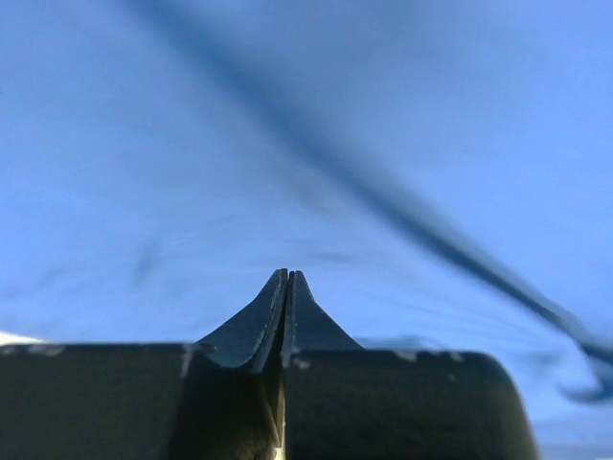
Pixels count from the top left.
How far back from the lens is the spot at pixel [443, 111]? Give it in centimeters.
Looks like 17.0 centimeters.
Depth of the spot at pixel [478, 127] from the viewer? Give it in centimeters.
17.7 centimeters, roughly.
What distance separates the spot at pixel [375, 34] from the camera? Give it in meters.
About 0.145 meters.
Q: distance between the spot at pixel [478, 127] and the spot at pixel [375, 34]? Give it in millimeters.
roughly 69 millimeters
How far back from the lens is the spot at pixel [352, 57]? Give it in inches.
It's about 5.9 inches away.
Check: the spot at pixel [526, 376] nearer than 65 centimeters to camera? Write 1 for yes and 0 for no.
1
